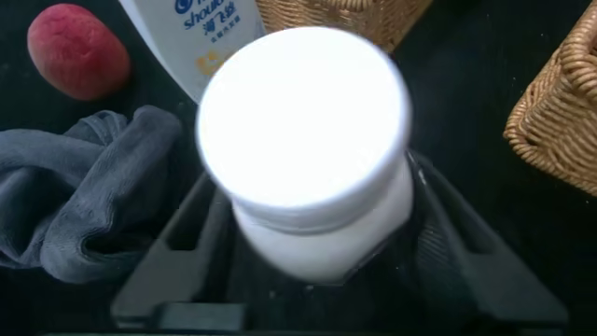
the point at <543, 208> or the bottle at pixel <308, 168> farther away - the point at <543, 208>
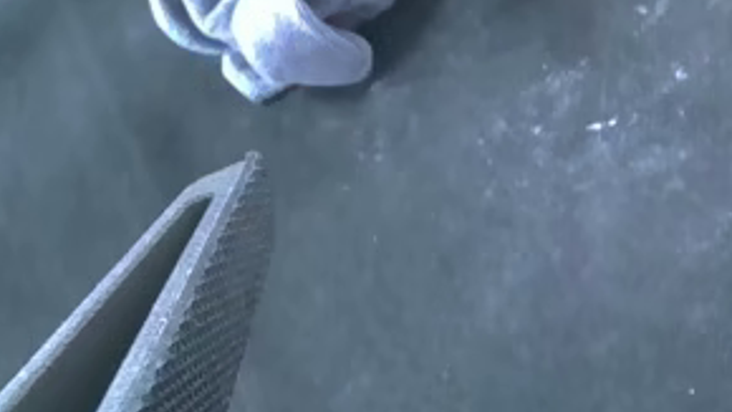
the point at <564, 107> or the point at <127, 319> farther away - the point at <564, 107>
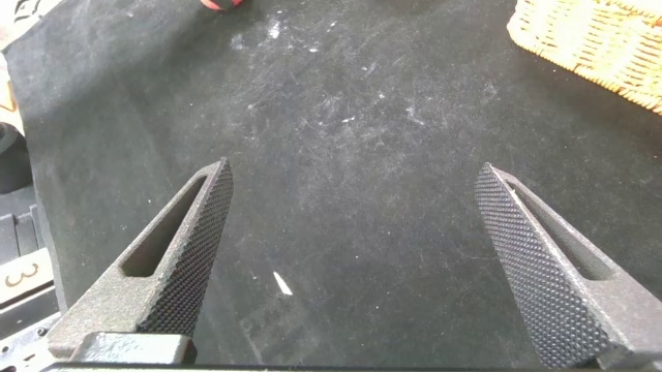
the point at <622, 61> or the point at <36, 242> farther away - the point at <36, 242>
